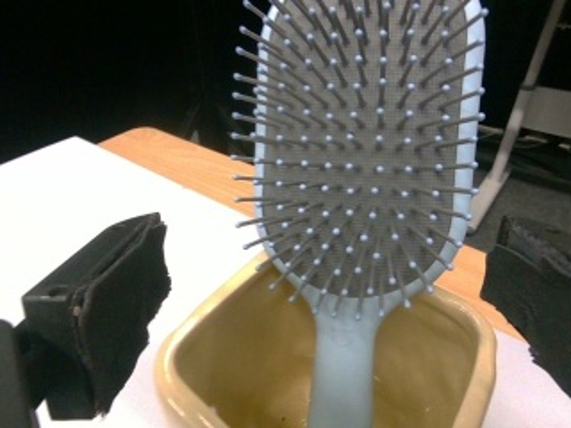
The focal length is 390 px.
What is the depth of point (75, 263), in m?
0.071
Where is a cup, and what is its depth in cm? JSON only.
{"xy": [204, 348], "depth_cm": 12.7}
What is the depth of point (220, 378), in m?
0.144
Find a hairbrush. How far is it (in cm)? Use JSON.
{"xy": [364, 152], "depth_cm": 9.3}
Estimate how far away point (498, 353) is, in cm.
23.4
